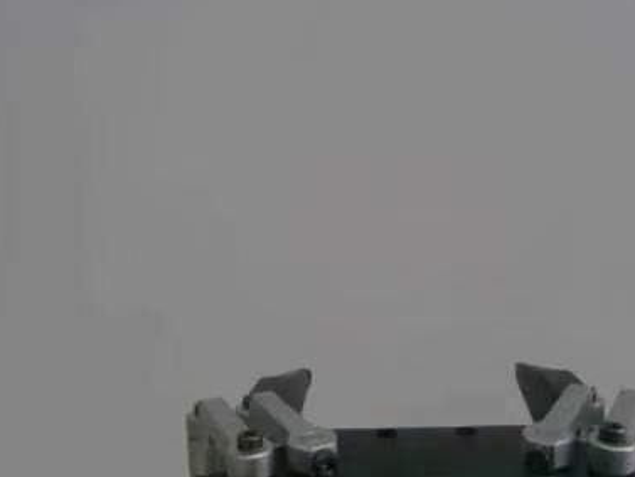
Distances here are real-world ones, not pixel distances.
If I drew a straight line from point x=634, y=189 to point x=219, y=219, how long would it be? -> 11.4 inches
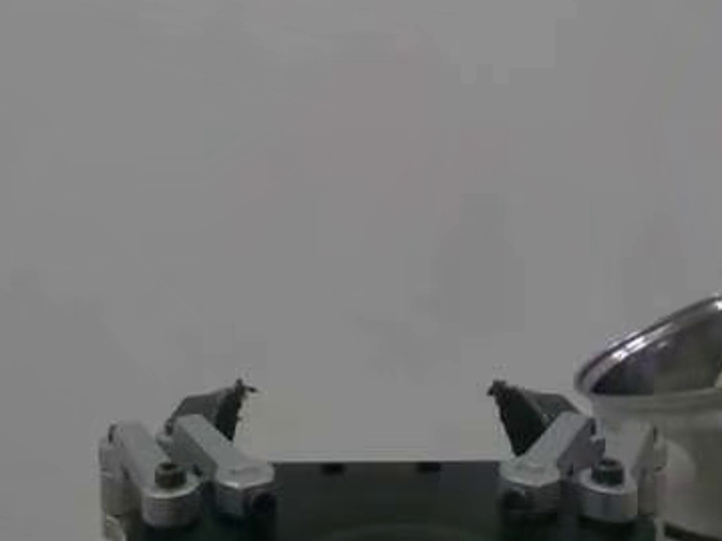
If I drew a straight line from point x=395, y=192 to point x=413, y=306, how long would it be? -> 4.3 inches
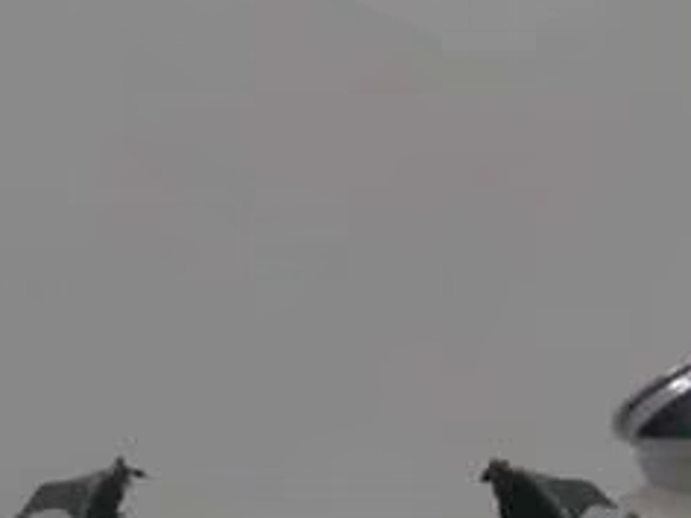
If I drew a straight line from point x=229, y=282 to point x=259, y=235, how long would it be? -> 1.4 inches
